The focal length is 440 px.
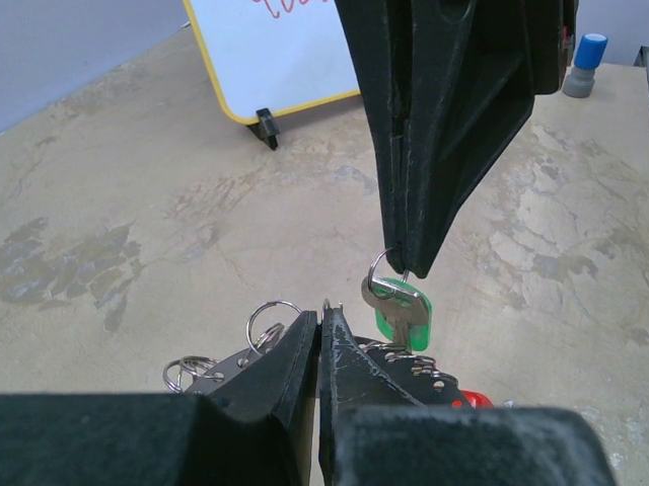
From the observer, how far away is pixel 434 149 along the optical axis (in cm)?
12.5

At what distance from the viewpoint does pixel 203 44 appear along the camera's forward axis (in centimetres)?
43.0

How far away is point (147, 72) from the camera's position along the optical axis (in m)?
0.632

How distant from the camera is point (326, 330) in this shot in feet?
0.397

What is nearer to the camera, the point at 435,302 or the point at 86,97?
the point at 435,302

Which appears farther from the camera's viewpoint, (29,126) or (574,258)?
(29,126)

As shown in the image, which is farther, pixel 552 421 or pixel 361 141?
pixel 361 141

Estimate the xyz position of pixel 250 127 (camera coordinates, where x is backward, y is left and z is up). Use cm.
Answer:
(-49.0, 8.1, 12.9)

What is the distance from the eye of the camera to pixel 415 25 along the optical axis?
0.382 ft

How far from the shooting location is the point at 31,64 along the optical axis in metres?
0.585

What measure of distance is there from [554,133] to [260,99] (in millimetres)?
312

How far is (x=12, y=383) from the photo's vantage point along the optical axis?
11.47 inches

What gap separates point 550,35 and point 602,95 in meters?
0.462

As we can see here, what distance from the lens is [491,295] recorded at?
31.0cm

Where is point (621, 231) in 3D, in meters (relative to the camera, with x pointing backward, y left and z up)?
(-0.345, -0.244, 0.010)

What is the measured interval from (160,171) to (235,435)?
0.448 m

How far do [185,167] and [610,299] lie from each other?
397 millimetres
